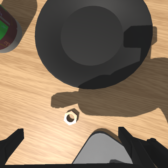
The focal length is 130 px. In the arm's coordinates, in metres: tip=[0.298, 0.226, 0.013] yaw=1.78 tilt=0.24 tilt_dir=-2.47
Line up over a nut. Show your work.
Nut: pixel (68, 120)
Where the gripper would land: (78, 121)
Gap right in the image ≈ -0.015 m
Gap up in the image ≈ 0.001 m
Image right, in the arm's axes = (cos(yaw), sin(yaw)) = (cos(1.78), sin(1.78)) = (-0.208, 0.978)
Image up, in the arm's axes = (-sin(yaw), cos(yaw)) = (-0.978, -0.208)
Move = gap right × image right + gap up × image up = -0.015 × (-0.208, 0.978) + 0.001 × (-0.978, -0.208) = (0.002, -0.015) m
New position = tip + move = (0.298, 0.226) + (0.002, -0.015) = (0.300, 0.211) m
Length of the move = √(0.002² + (-0.015)²) = 0.015 m
Lined up to begin with (within 0.02 m)? 0.015 < 0.02, so yes
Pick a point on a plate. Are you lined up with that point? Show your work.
Plate: pixel (93, 40)
Where the gripper would land: (78, 121)
Gap right in the image ≈ 0.028 m
Gap up in the image ≈ 0.130 m
Image right, in the arm's axes = (cos(yaw), sin(yaw)) = (cos(1.78), sin(1.78)) = (-0.208, 0.978)
Image up, in the arm's axes = (-sin(yaw), cos(yaw)) = (-0.978, -0.208)
Move = gap right × image right + gap up × image up = 0.028 × (-0.208, 0.978) + 0.130 × (-0.978, -0.208) = (-0.133, 0.000) m
New position = tip + move = (0.298, 0.226) + (-0.133, 0.000) = (0.165, 0.226) m
Length of the move = √((-0.133)² + 0.000²) = 0.133 m
Lined up (within 0.02 m)? 0.133 ≥ 0.02, so no
